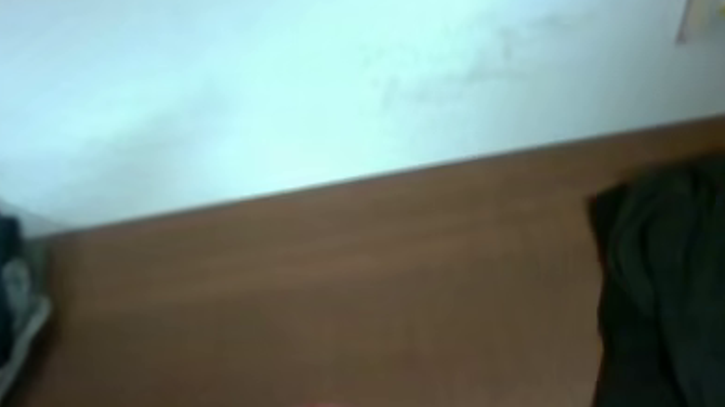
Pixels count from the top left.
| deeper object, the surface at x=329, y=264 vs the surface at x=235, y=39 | surface at x=329, y=264 |
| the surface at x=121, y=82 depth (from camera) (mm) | 662 |
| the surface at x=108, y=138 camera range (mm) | 725 |
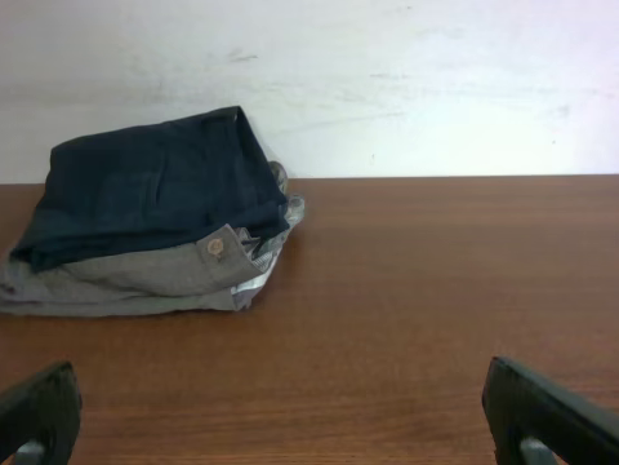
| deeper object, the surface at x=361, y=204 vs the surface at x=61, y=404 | surface at x=361, y=204 |
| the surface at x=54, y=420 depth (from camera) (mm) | 82 |
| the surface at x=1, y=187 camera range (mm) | 586 |
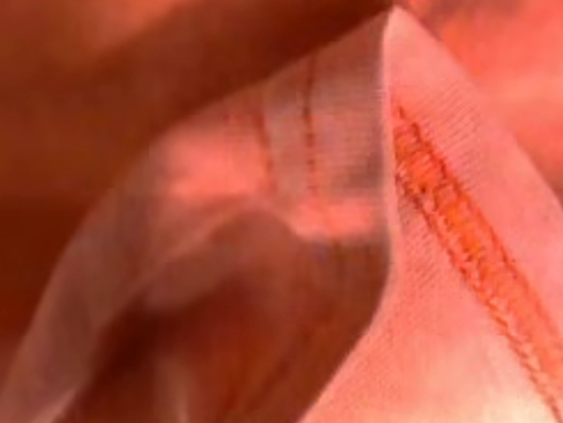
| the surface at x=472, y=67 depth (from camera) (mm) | 113 |
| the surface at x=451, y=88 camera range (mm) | 108 |
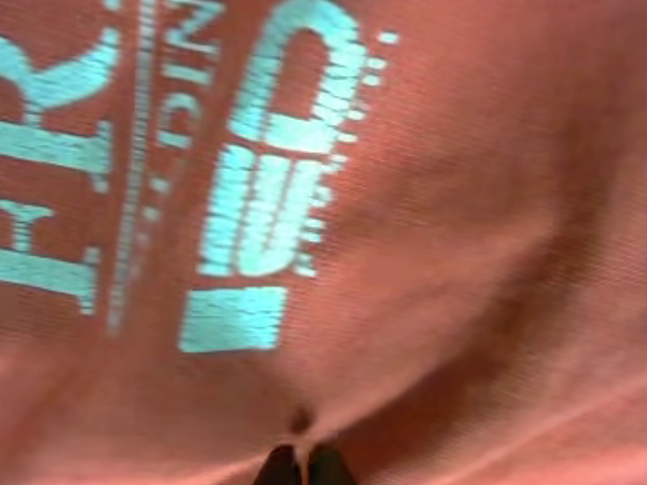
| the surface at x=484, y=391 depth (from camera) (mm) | 101 |
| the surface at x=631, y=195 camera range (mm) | 89 |
